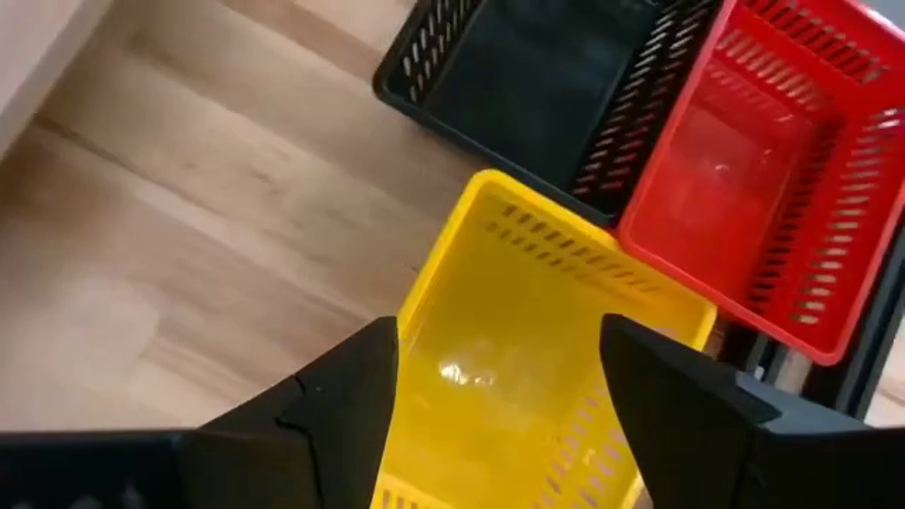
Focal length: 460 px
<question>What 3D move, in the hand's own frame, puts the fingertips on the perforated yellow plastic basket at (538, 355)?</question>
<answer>Right by 28 millimetres, down by 76 millimetres, forward by 107 millimetres.</answer>
